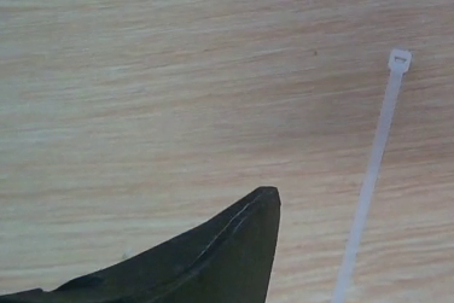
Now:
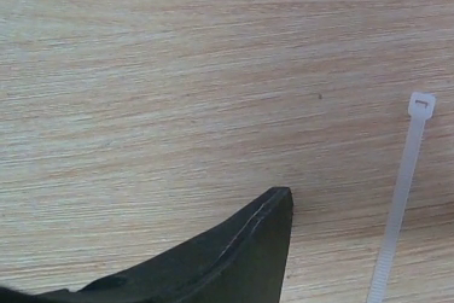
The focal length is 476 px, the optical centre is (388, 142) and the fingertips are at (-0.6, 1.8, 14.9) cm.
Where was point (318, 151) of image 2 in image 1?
[312, 99]
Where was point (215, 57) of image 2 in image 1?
[231, 19]
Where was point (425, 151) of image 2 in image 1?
[402, 101]
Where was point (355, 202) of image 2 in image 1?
[342, 143]
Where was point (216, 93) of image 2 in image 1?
[231, 49]
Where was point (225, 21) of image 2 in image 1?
out of view
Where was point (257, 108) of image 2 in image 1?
[264, 61]
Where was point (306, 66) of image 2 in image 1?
[305, 28]
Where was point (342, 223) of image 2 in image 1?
[331, 161]
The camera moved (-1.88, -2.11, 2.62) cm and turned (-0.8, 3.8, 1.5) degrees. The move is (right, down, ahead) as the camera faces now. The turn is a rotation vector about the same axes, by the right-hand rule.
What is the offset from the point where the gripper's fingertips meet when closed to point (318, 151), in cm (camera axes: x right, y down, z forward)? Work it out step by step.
In image 1: (312, 99)
Lens distortion: small
Corrected for the turn = (312, 99) rotated by (0.8, -3.8, -1.5) degrees = (278, 94)
Shift in y = 94 - 151 = -57 px
Pixels from centre = 94 - 142 = -48 px
Depth = (focal length * move down - pixels from centre * move ahead) / shift = (476 * (-2.11) - (-48) * 2.62) / (-57) = (-1004.36 - (-125.76)) / (-57) = -878.6 / (-57) = 15.4 cm
Right of the camera = (x - centre x) * depth / focal length = (318 - 388) * 15.4 / 476 = -2.3 cm
Down from the camera = (y - centre y) * depth / focal length = (151 - 142) * 15.4 / 476 = 0.3 cm
Offset = (right, down, depth) - fingertips = (-2.3, 0.3, 15.4) - (-0.6, 1.8, 14.9) = (-1.7, -1.5, 0.5) cm
Is that point where the fingertips would close? maybe
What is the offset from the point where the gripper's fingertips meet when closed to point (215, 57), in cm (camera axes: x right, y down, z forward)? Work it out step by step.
In image 1: (231, 19)
Lens distortion: small
Corrected for the turn = (231, 19) rotated by (0.8, -3.8, -1.5) degrees = (191, 13)
Shift in y = 13 - 57 = -44 px
Pixels from centre = 13 - 142 = -129 px
Depth = (focal length * move down - pixels from centre * move ahead) / shift = (476 * (-2.11) - (-129) * 2.62) / (-44) = (-1004.36 - (-337.98)) / (-44) = -666.38 / (-44) = 15.1 cm
Right of the camera = (x - centre x) * depth / focal length = (215 - 388) * 15.1 / 476 = -5.5 cm
Down from the camera = (y - centre y) * depth / focal length = (57 - 142) * 15.1 / 476 = -2.7 cm
Offset = (right, down, depth) - fingertips = (-5.5, -2.7, 15.1) - (-0.6, 1.8, 14.9) = (-4.9, -4.5, 0.2) cm
Is that point where the fingertips would close? no
